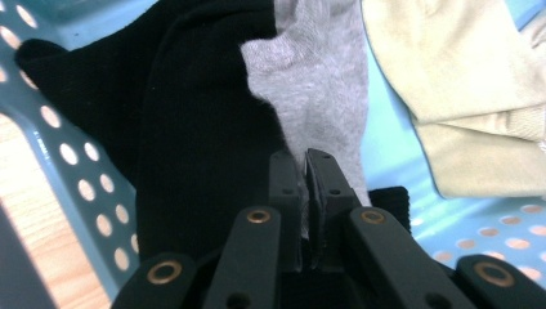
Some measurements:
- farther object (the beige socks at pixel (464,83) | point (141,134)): the beige socks at pixel (464,83)
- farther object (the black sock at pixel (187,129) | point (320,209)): the black sock at pixel (187,129)
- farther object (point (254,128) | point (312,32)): point (254,128)
